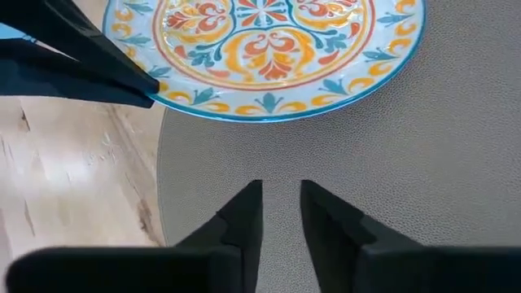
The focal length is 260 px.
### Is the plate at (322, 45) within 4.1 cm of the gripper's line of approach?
Nope.

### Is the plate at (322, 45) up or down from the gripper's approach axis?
Up.

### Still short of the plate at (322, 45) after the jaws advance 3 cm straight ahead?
Yep.

